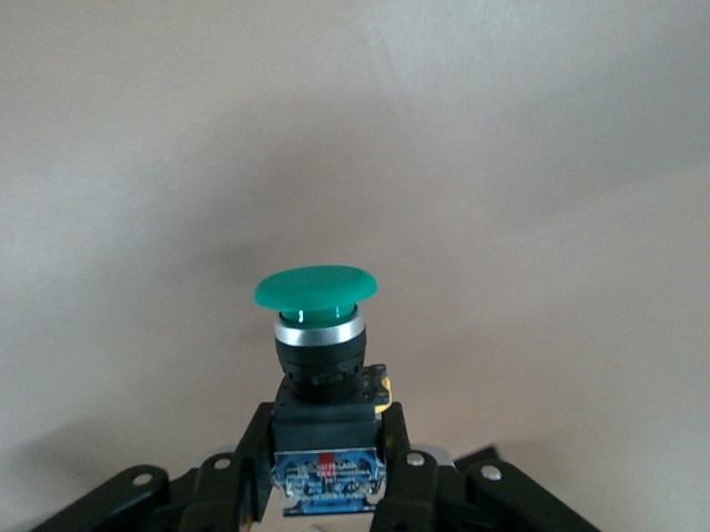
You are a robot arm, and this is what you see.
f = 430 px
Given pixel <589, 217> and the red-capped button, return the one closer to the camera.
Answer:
no red-capped button in this image
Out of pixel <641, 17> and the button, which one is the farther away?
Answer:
pixel <641, 17>
